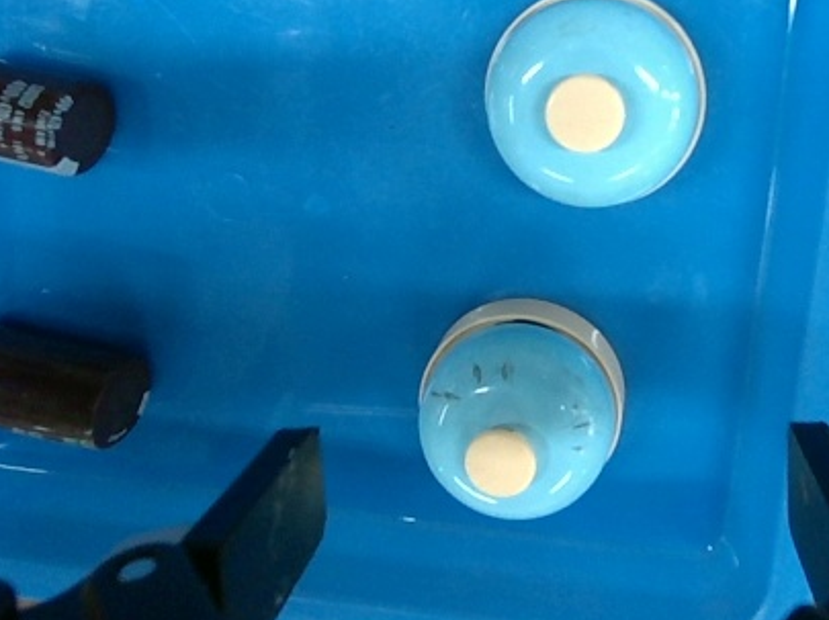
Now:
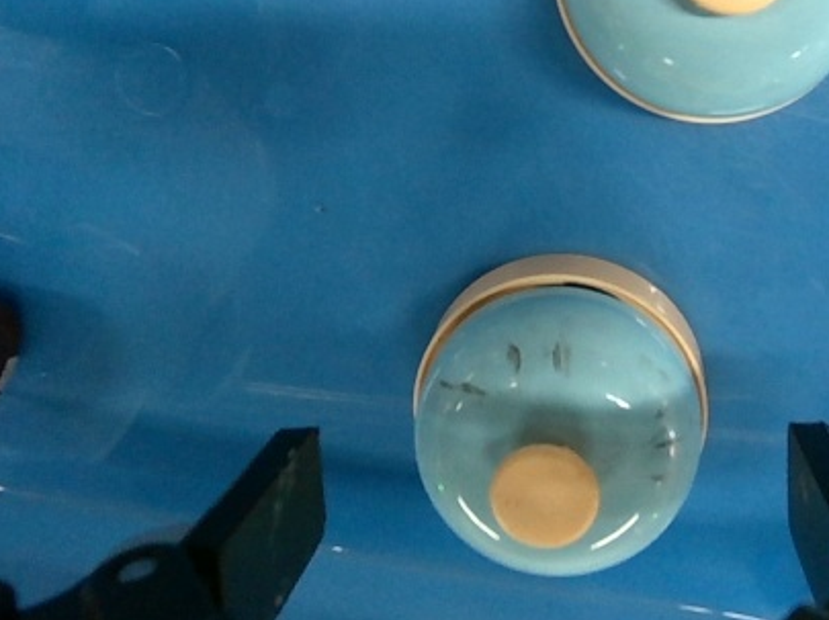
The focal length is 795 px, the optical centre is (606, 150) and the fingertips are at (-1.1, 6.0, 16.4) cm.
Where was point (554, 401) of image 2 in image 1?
[504, 400]
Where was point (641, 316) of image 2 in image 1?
[562, 339]
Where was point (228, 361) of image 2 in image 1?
[289, 387]
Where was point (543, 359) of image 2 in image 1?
[496, 373]
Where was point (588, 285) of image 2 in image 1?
[527, 320]
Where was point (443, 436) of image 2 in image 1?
[436, 428]
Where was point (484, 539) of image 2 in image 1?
[466, 495]
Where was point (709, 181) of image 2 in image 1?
[610, 240]
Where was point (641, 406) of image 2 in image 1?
[563, 401]
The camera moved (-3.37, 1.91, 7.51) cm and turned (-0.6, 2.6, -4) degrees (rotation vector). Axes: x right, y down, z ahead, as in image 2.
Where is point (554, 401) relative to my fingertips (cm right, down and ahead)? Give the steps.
In image 1: (504, 400)
Lens distortion: small
With the camera's turn undone = (504, 400) rotated by (0.6, -2.6, 4) degrees = (450, 384)
Shift in x = 450 - 554 = -104 px
Pixels from centre = 450 - 606 = -156 px
Depth = (focal length · move right - pixels from centre · move ahead) / shift = (795 · (-3.37) - (-156) · 7.51) / (-104) = (-2679.15 - (-1171.56)) / (-104) = -1507.59 / (-104) = 14.5 cm
Right of the camera = (x - centre x) · depth / focal length = (554 - 606) · 14.5 / 795 = -0.9 cm
Down from the camera = (y - centre y) · depth / focal length = (401 - 150) · 14.5 / 795 = 4.6 cm
Offset = (right, down, depth) - fingertips = (-0.9, 4.6, 14.5) - (-1.1, 6.0, 16.4) = (0.2, -1.4, -1.9) cm
Would closing now pinch that exact spot? maybe
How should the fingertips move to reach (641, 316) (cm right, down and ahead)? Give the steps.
In image 1: (562, 339)
Lens distortion: small
With the camera's turn undone = (562, 339) rotated by (0.6, -2.6, 4) degrees = (513, 326)
Shift in x = 513 - 641 = -128 px
Pixels from centre = 513 - 606 = -93 px
Depth = (focal length · move right - pixels from centre · move ahead) / shift = (795 · (-3.37) - (-93) · 7.51) / (-128) = (-2679.15 - (-698.43)) / (-128) = -1980.72 / (-128) = 15.5 cm
Right of the camera = (x - centre x) · depth / focal length = (641 - 606) · 15.5 / 795 = 0.7 cm
Down from the camera = (y - centre y) · depth / focal length = (316 - 150) · 15.5 / 795 = 3.2 cm
Offset = (right, down, depth) - fingertips = (0.7, 3.2, 15.5) - (-1.1, 6.0, 16.4) = (1.8, -2.8, -0.9) cm
Would closing now pinch that exact spot? no
